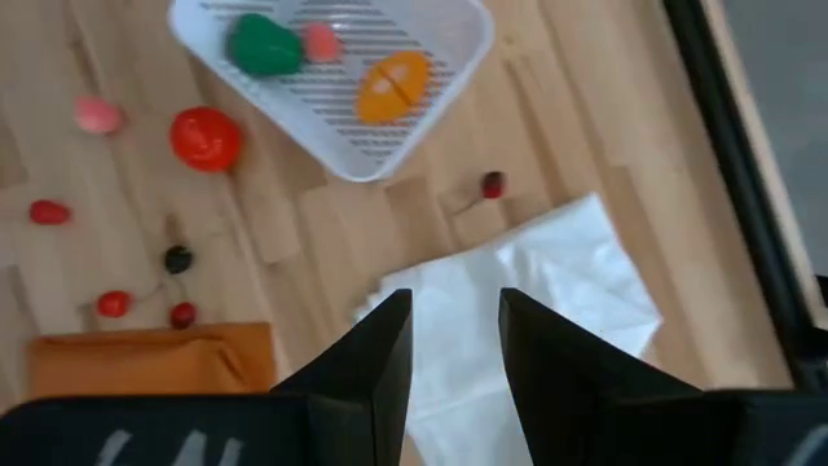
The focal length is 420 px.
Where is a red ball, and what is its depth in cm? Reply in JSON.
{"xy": [205, 135], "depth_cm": 33.9}
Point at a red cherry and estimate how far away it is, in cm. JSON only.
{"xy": [49, 212], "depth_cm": 37.2}
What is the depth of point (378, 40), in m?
0.365
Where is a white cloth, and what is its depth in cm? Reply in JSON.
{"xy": [559, 259], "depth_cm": 34.6}
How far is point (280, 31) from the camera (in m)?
0.337
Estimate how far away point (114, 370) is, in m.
0.370
